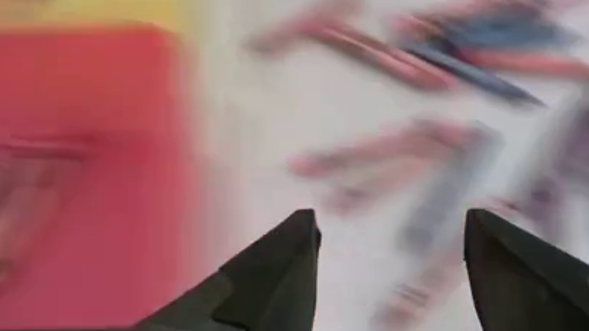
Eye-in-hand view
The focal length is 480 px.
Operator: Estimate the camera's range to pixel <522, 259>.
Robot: Maybe 7.6 centimetres.
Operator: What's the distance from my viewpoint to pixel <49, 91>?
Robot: The depth is 26.7 centimetres.
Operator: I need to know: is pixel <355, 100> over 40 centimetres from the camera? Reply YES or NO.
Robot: NO
